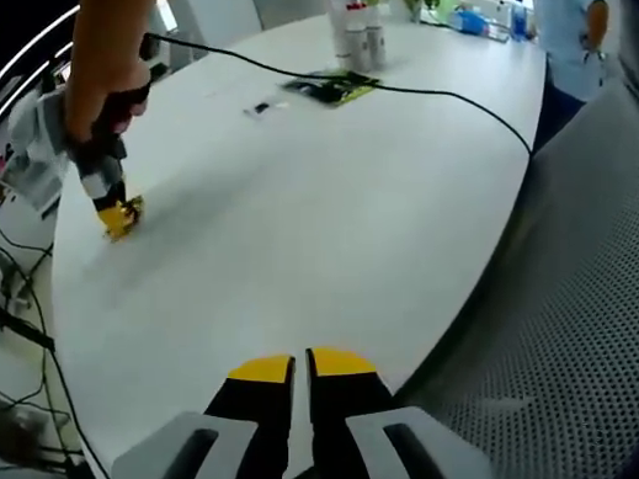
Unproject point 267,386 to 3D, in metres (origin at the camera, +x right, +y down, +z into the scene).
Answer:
(-0.016, 0.048, 0.075)

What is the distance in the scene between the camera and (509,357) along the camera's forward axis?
0.427 feet

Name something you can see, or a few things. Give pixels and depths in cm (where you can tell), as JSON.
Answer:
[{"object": "standing person", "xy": [568, 21]}, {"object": "table", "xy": [309, 218], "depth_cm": 22.2}, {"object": "black cable", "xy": [420, 91]}]

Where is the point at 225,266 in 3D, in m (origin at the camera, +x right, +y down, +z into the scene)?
(-0.078, 0.023, 0.208)

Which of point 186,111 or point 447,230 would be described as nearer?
point 447,230

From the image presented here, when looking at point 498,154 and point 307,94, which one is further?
point 307,94

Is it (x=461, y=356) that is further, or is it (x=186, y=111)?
(x=186, y=111)

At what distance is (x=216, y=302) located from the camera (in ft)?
0.623

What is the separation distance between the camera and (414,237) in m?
0.195

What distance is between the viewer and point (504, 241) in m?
0.179

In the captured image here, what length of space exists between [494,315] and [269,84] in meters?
0.495

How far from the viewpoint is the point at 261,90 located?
41.2cm

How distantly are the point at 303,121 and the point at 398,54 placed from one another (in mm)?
335

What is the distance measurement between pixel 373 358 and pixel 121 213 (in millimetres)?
289

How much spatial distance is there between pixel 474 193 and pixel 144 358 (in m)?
0.325

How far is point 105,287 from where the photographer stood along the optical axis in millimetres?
216

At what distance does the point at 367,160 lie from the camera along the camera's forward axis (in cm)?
25.2

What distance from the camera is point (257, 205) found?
242 millimetres
